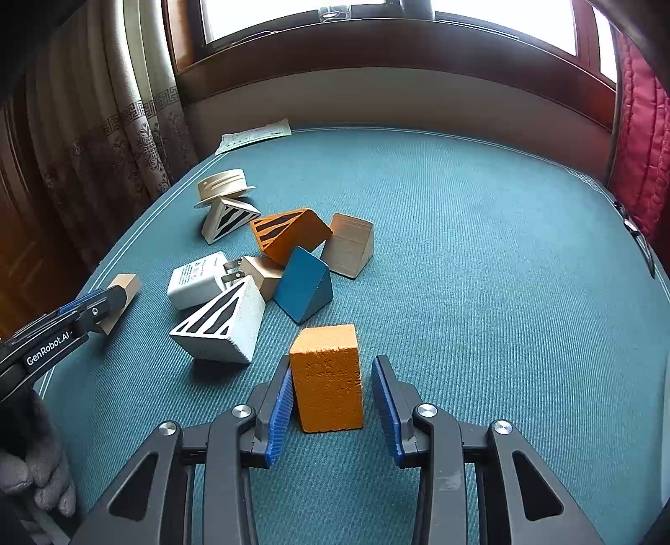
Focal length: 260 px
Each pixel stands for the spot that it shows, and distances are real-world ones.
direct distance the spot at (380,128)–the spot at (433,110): 4.9 inches
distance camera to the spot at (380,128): 14.9 inches
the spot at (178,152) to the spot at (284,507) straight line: 30.2 inches
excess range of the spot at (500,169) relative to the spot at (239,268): 3.9 inches
